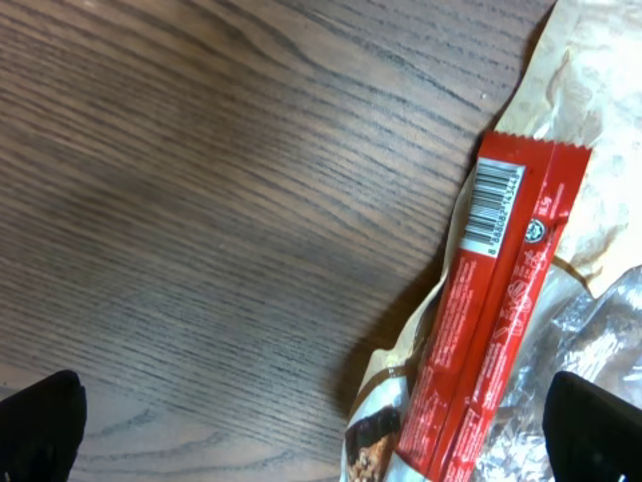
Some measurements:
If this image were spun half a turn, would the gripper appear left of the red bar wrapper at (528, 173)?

No

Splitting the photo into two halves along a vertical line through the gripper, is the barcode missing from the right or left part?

Left

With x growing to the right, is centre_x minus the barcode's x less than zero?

Yes

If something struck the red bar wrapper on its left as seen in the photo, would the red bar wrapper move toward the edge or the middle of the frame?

The edge

